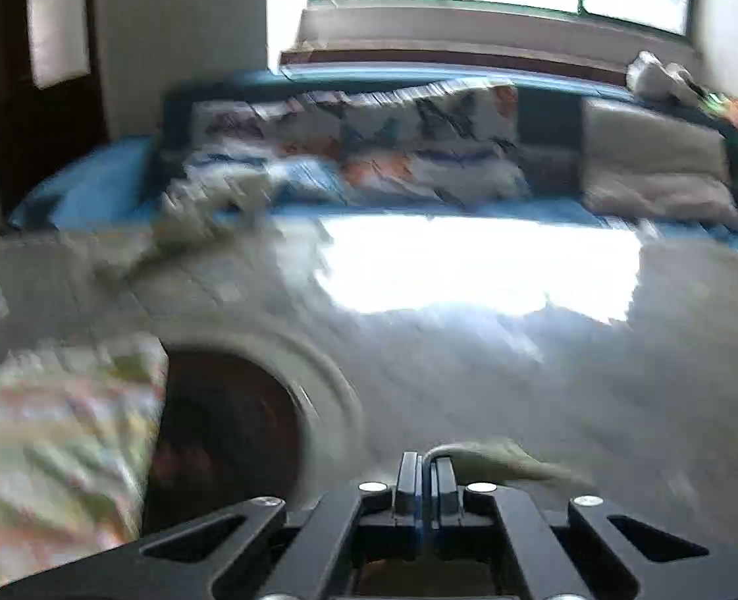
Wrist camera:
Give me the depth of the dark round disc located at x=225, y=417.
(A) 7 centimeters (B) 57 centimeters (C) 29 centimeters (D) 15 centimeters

C

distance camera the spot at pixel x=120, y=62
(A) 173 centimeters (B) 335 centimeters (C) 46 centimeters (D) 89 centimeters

A

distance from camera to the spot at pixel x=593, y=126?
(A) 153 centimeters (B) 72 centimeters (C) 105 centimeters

A

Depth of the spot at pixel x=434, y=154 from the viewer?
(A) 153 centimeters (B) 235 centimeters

A

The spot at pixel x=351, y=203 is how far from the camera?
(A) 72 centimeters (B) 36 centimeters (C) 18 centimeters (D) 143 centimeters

D

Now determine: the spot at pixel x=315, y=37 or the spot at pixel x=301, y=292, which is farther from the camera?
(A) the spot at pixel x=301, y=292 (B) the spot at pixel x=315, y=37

B

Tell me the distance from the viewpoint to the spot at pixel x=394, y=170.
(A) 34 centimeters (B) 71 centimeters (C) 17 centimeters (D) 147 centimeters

D

